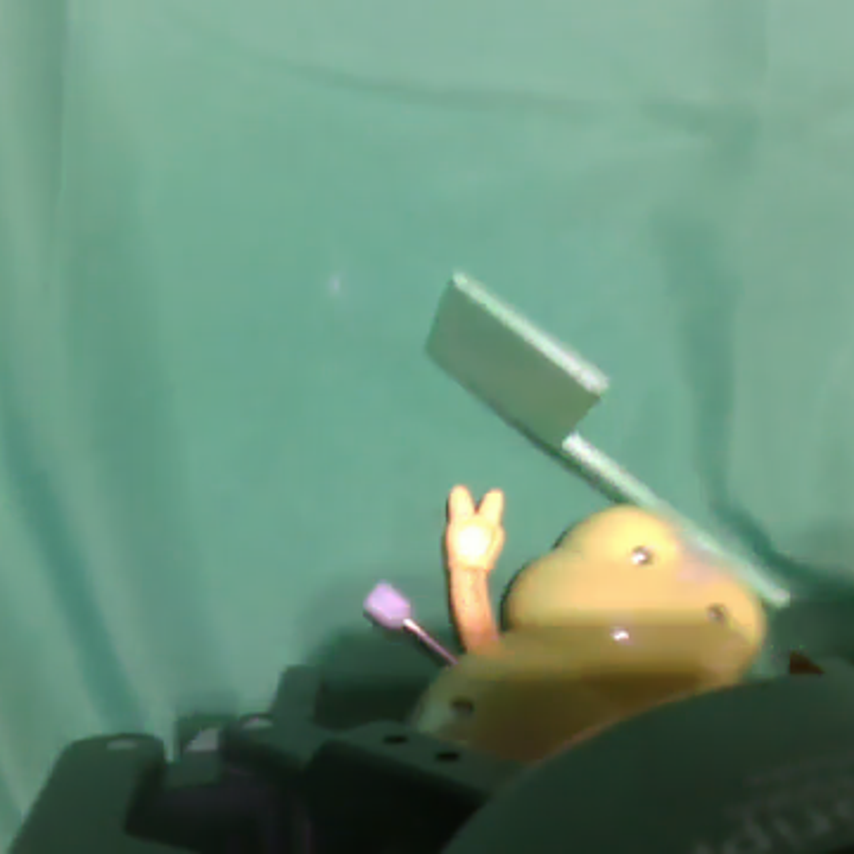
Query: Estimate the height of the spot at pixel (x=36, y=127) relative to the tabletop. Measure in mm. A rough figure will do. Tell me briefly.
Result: It's 0 millimetres up.
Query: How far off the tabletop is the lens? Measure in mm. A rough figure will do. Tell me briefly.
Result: It's 255 millimetres up.
